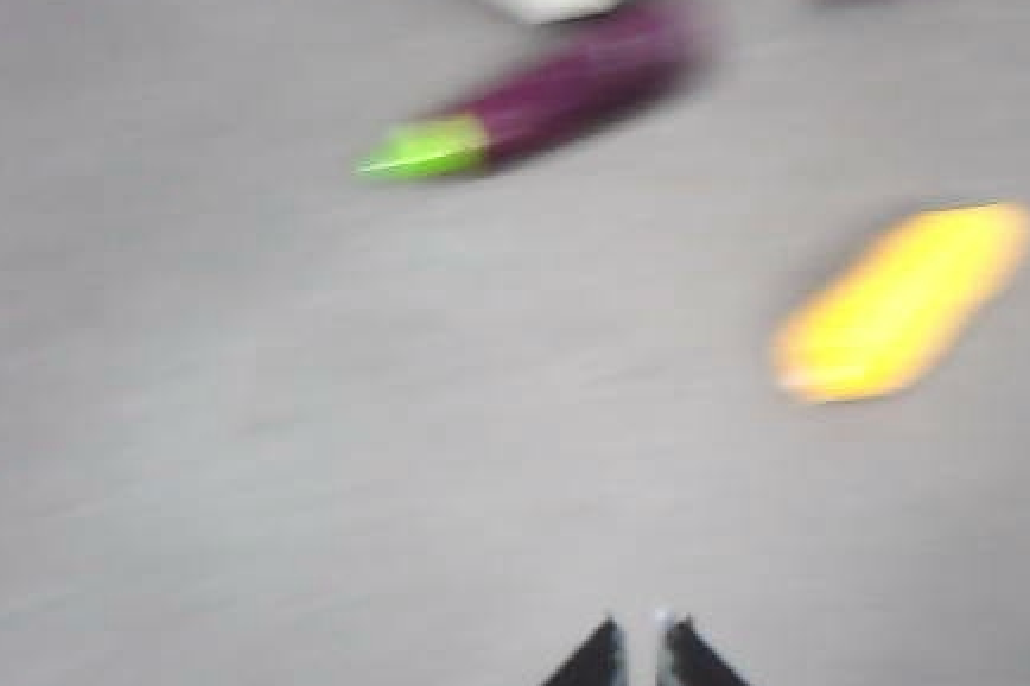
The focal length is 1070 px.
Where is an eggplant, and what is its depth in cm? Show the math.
Position in the image: (544, 98)
Endpoints: (403, 179), (684, 26)
Size in the image = √((684 − 403)² + (179 − 26)²) = 320 px
Real size ≈ 15.6 cm
Depth = focal length × real size ÷ size in the image = 1070 × 15.6 ÷ 320 = 52.2 cm
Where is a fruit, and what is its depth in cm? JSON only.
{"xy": [903, 300], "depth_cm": 47.8}
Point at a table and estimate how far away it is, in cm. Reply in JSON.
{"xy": [236, 418], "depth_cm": 43.8}
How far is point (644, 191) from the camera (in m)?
0.524
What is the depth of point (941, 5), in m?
0.617
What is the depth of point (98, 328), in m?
0.443
